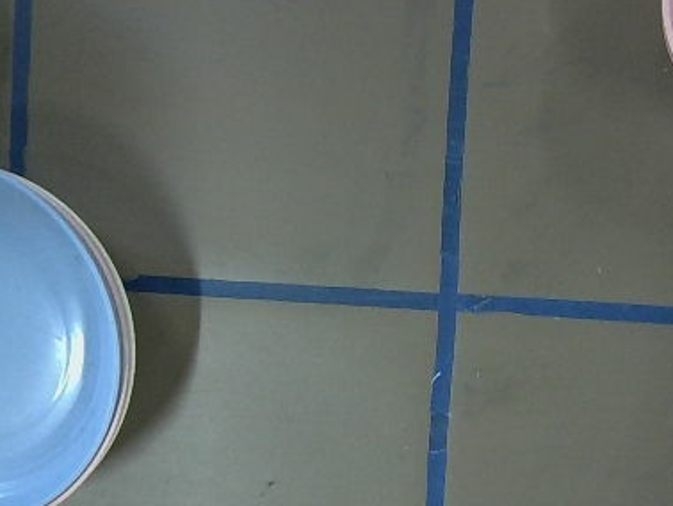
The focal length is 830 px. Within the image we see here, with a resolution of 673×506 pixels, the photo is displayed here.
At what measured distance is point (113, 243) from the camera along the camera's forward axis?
48.6 cm

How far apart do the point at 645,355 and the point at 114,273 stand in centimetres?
28.9

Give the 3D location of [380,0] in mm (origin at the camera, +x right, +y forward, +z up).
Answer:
(24, 455, 137)

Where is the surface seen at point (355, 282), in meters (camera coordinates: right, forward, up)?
(0.011, 0.464, -0.016)

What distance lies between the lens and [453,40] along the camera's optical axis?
0.450 meters

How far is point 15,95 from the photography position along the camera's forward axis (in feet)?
1.609

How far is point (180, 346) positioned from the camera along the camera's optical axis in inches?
18.93

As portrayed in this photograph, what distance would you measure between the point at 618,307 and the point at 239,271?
212mm

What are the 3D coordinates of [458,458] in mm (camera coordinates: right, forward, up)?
(68, 457, -116)

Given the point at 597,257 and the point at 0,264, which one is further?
the point at 0,264

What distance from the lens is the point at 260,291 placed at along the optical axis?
47.2 cm

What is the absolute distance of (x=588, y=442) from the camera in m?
0.445

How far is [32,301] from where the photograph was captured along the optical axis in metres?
0.481

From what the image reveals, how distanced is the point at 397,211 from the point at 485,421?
0.127m

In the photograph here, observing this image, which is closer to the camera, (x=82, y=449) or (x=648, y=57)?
(x=648, y=57)

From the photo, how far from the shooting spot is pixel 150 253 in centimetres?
48.2

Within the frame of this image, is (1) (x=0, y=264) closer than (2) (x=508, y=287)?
No

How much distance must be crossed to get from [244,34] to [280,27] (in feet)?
0.066

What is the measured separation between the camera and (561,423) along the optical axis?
1.466ft

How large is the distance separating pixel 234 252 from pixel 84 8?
158 mm

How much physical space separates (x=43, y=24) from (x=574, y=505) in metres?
0.399
